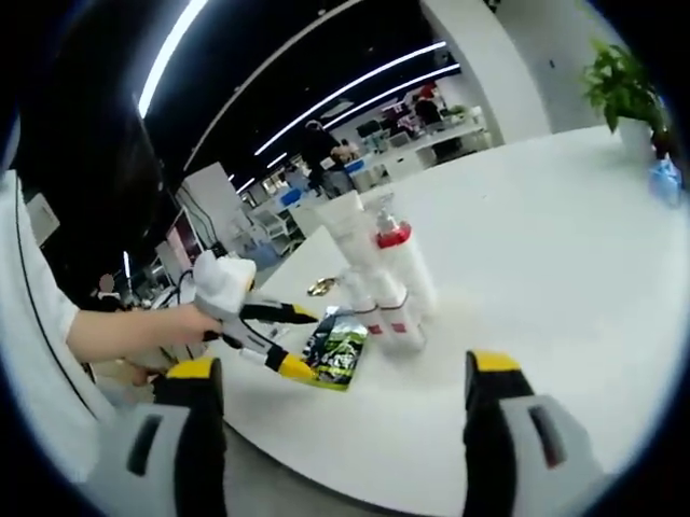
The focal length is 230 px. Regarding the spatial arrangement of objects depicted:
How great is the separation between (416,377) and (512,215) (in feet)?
1.164

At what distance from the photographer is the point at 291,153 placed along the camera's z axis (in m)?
4.676

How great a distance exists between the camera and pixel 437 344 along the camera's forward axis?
0.235 meters

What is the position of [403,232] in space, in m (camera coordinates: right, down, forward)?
(0.065, -0.027, 0.236)

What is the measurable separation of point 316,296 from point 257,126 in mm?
4828

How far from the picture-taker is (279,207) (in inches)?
131.83

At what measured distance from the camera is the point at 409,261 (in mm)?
243

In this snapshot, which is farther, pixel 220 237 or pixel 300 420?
pixel 220 237

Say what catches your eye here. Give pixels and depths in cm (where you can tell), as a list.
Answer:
- sachet (331,349): 31.6 cm
- tabletop (539,248)

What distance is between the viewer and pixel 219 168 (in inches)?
167.76

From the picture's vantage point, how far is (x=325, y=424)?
207mm

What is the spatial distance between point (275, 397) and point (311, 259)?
1.612 feet

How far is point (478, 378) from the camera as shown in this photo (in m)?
0.067

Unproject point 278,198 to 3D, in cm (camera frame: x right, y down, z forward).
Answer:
(-98.8, -89.8, 330.1)

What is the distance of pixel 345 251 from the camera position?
0.918ft

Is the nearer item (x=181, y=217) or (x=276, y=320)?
(x=276, y=320)

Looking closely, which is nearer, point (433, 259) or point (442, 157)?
point (433, 259)

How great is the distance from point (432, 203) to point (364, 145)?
189.67 inches
